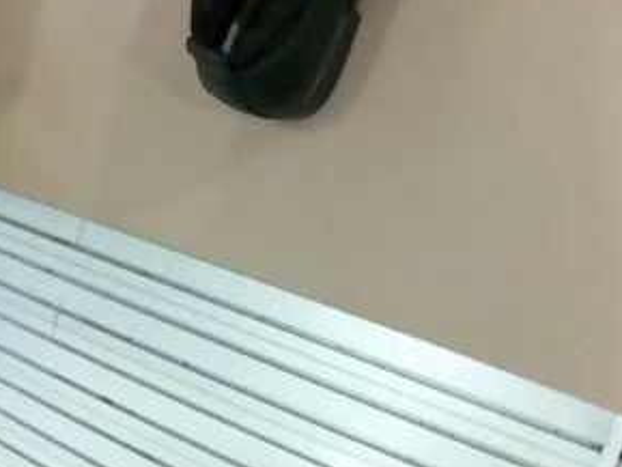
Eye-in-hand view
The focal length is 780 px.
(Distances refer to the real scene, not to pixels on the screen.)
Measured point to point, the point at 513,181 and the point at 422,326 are 3.7 in apart.
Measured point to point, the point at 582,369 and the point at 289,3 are 9.6 in apart.
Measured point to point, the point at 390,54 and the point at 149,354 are 13.5 in apart.
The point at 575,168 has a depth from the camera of 16.0 in.
